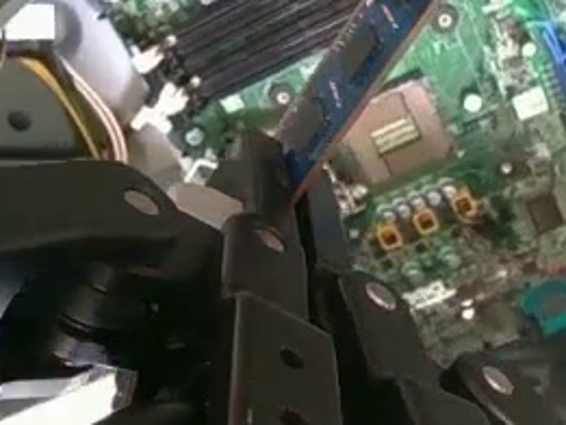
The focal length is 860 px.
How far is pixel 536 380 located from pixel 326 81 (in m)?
0.241

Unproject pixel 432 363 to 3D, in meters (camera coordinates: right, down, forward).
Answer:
(0.020, 0.020, 0.115)

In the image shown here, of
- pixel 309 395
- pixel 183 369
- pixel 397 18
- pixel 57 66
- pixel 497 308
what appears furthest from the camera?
pixel 497 308

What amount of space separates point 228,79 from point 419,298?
145mm

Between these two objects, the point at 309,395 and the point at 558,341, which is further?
the point at 558,341

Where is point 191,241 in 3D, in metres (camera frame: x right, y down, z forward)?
(-0.012, 0.004, 0.115)

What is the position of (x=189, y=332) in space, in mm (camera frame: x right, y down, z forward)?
(-12, 15, 110)

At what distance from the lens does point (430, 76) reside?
36.9 centimetres

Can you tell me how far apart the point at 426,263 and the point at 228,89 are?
0.128 meters

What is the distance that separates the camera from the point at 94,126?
380 millimetres

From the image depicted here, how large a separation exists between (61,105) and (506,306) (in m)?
0.230

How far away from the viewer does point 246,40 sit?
354mm

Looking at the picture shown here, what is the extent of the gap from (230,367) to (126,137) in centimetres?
31.2

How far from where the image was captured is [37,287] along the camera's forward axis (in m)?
0.100

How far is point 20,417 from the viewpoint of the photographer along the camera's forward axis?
27.3cm

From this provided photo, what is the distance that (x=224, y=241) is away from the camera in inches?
4.55

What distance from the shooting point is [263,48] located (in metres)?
0.357

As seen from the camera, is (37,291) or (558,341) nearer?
(37,291)

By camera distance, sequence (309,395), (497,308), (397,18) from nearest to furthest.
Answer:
(309,395)
(397,18)
(497,308)

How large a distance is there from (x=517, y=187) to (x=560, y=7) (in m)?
0.083

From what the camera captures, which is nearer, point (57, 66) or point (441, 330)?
point (57, 66)

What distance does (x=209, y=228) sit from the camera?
0.121 metres

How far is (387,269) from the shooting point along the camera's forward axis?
1.355 feet
